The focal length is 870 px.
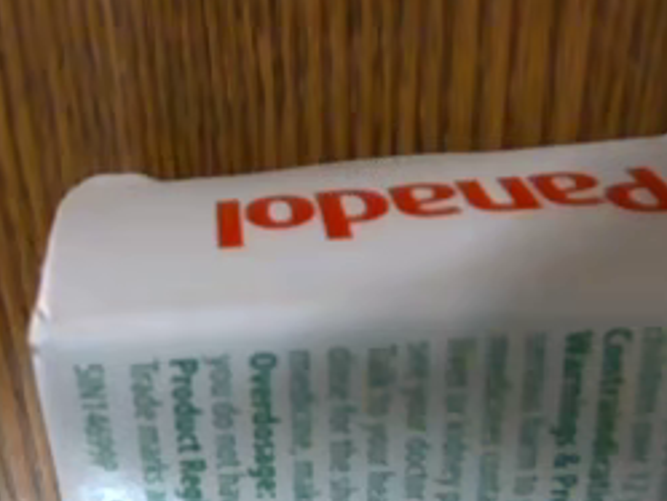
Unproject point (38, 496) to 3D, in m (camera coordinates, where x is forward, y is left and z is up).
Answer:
(0.086, 0.031, -0.025)

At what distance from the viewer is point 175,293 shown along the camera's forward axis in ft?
0.19

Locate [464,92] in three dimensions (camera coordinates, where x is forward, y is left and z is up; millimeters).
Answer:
(73, -10, 12)

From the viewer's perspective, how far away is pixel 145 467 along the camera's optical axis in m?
0.06

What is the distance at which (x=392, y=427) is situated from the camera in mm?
59

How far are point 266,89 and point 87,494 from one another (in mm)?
34

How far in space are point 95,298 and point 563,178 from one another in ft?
0.12

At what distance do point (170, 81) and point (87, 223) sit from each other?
0.01m

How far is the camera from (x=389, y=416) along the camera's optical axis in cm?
5.9

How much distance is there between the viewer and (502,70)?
7.3cm

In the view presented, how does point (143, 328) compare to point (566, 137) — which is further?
point (566, 137)

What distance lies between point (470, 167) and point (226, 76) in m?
0.02

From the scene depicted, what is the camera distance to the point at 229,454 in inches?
2.30

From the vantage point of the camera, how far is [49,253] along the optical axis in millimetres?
62

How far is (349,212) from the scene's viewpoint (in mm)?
66

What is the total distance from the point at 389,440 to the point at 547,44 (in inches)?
1.35

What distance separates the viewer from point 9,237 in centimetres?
7.4

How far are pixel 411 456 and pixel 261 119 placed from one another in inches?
1.18

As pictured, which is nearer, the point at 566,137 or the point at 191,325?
the point at 191,325

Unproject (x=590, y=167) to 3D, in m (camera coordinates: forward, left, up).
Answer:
(0.072, -0.020, 0.006)
